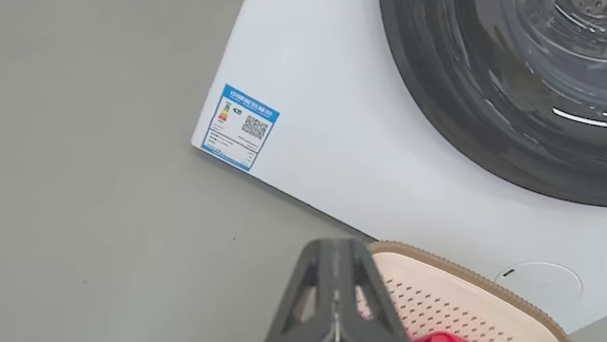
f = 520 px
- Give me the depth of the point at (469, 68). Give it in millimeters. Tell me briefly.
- The estimated depth of the point at (469, 68) from the camera is 488 millimeters.
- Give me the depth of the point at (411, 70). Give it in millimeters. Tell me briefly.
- The estimated depth of the point at (411, 70) from the camera is 491 millimeters.
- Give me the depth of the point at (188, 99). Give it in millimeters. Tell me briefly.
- The estimated depth of the point at (188, 99) from the camera is 759 millimeters.
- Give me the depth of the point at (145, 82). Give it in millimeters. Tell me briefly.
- The estimated depth of the point at (145, 82) from the camera is 748 millimeters.
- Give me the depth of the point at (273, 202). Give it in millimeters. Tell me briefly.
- The estimated depth of the point at (273, 202) from the camera is 705 millimeters.
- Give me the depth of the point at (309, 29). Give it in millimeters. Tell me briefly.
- The estimated depth of the point at (309, 29) from the camera is 518 millimeters.
